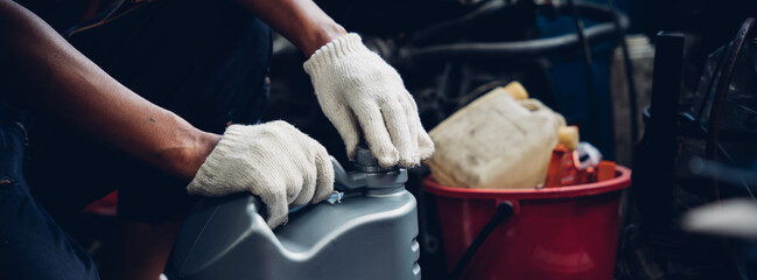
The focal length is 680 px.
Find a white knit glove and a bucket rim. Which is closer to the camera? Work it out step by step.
White knit glove: at (267, 168), depth ≈ 64.2 cm
Bucket rim: at (533, 194), depth ≈ 99.5 cm
Depths: 64.2 < 99.5
Closer: white knit glove
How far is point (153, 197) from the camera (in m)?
0.905
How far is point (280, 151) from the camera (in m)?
0.653
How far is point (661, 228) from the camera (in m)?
0.951
